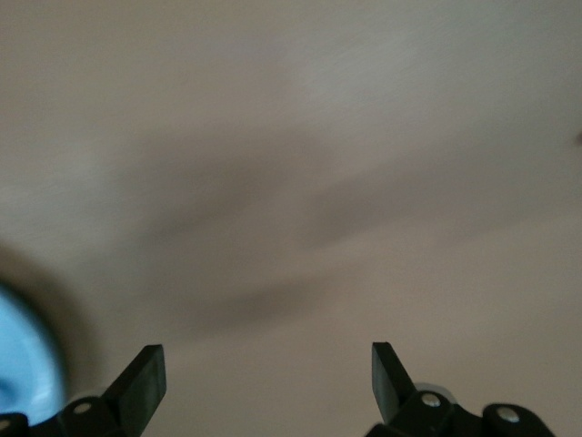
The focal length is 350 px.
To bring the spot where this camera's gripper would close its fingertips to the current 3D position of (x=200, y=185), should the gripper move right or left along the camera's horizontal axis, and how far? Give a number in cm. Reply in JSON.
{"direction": "left", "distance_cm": 5.2}

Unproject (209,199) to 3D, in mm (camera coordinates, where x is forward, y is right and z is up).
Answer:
(241, -57, 14)

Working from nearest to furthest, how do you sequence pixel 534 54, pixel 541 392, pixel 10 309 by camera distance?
pixel 534 54, pixel 10 309, pixel 541 392

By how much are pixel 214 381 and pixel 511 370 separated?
0.781ft

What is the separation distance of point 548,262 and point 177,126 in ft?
0.910

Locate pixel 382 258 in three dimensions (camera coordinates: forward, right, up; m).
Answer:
(0.253, 0.064, -0.027)

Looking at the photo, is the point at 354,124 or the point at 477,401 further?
the point at 477,401

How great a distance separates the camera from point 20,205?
9.52 inches

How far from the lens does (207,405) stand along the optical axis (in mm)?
289

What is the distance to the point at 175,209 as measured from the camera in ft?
0.798

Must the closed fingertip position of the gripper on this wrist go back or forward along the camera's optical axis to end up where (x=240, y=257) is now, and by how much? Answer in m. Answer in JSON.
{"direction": "forward", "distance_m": 0.089}

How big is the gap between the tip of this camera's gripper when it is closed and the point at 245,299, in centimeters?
10.1

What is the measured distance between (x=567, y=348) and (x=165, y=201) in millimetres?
324

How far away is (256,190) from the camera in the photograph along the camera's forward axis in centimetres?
24.0

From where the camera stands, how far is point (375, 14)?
0.210 metres

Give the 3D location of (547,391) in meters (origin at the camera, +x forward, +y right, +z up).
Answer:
(0.283, 0.206, -0.139)

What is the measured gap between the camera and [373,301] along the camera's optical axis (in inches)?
10.32

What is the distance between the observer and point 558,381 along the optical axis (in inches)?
11.03

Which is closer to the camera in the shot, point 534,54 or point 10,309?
point 534,54

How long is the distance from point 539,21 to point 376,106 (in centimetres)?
10.8

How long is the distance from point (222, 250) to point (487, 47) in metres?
0.216

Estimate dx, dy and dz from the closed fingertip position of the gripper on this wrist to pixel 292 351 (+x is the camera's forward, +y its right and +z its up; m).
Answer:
(0.111, 0.010, -0.043)

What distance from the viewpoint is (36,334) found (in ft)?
0.851

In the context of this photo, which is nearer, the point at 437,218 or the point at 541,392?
the point at 437,218

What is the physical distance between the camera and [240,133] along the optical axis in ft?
0.753

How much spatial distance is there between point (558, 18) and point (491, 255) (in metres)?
0.153

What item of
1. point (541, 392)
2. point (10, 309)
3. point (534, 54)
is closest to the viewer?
point (534, 54)
